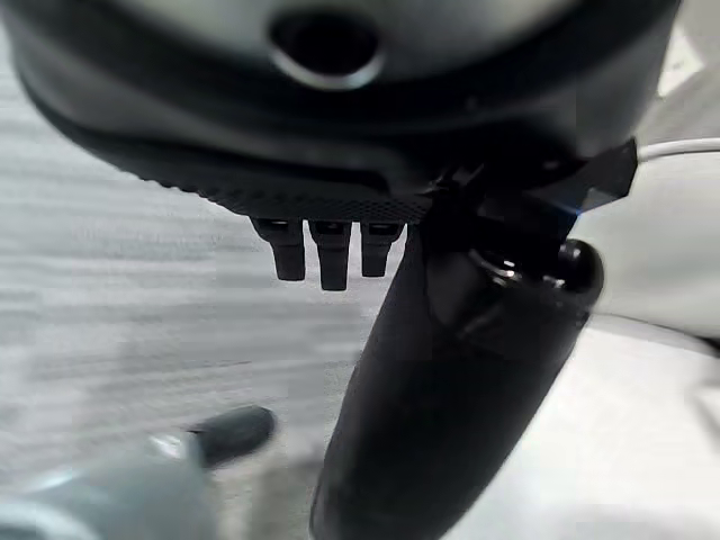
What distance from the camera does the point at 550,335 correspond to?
7.8cm

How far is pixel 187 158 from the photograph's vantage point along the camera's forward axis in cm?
6.5

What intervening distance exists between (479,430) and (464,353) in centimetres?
2.5

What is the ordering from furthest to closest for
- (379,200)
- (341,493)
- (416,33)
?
(341,493) > (379,200) > (416,33)

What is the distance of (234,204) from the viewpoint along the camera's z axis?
0.077m

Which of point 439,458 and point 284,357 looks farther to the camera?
point 284,357

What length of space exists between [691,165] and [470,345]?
25.2 centimetres

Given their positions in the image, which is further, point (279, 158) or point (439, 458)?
point (439, 458)

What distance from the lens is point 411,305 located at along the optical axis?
0.089 meters

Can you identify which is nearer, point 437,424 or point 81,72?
point 81,72

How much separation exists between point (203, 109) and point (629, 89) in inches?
2.79

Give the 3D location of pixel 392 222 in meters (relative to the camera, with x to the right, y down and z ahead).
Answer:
(0.004, -0.015, 0.083)

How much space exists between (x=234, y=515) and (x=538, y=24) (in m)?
0.591

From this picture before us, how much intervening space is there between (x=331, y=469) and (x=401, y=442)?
37 mm

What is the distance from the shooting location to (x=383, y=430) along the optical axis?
10.4 centimetres

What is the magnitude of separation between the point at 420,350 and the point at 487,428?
0.093 feet

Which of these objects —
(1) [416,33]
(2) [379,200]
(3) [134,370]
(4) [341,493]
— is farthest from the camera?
(3) [134,370]

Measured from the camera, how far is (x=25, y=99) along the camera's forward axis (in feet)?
2.050

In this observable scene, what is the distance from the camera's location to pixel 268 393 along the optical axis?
21.59 inches

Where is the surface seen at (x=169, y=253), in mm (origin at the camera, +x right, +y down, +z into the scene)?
(-355, -51, 592)

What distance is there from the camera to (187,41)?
0.049 metres

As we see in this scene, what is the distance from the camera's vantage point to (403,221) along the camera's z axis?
0.081 meters

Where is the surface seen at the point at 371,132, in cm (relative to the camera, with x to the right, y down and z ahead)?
(-0.1, -2.7, 6.0)
